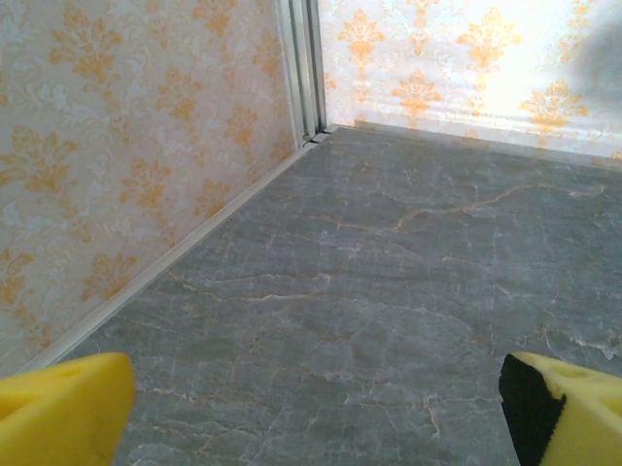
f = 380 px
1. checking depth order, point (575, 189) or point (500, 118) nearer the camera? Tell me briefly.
Point (575, 189) sits closer.
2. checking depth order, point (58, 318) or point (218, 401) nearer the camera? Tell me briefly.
Point (218, 401) sits closer.
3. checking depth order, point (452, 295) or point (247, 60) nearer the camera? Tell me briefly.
Point (452, 295) sits closer.
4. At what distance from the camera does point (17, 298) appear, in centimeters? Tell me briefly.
Somewhere near 29.4 cm.
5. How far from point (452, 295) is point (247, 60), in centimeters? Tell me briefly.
About 33.7 cm.
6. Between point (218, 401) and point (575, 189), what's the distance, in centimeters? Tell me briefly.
My estimate is 34.0 cm.
